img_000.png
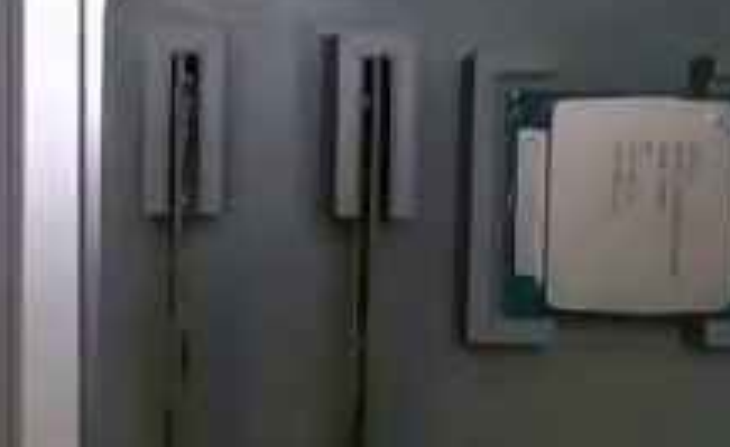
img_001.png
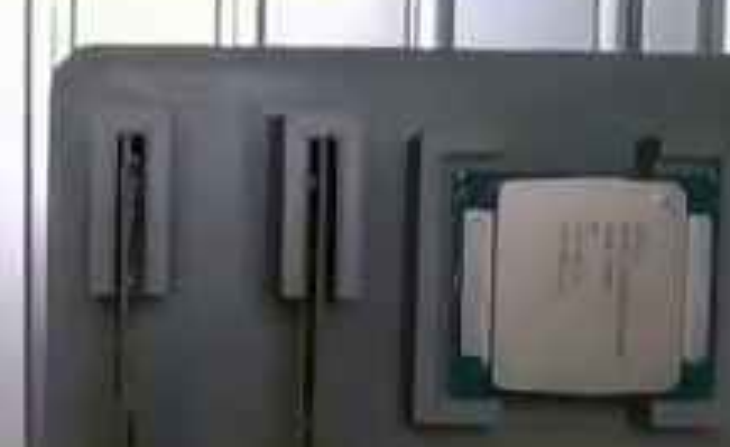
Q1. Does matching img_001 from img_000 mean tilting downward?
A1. no

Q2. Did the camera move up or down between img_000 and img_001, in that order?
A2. up

